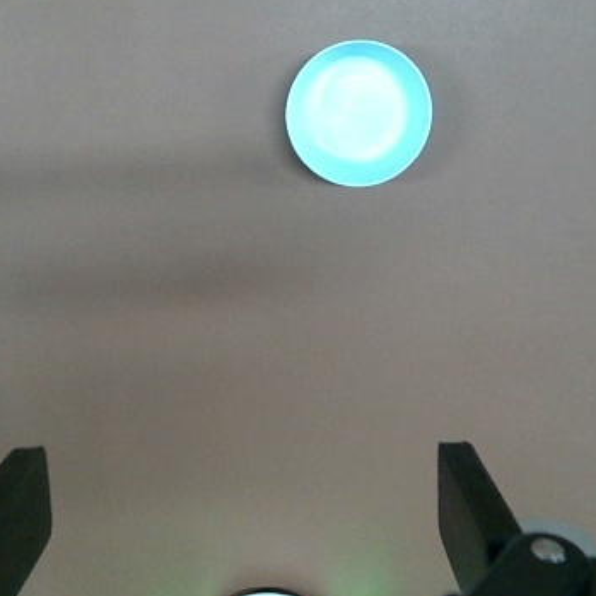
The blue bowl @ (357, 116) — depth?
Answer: 584 mm.
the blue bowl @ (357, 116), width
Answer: 125 mm.
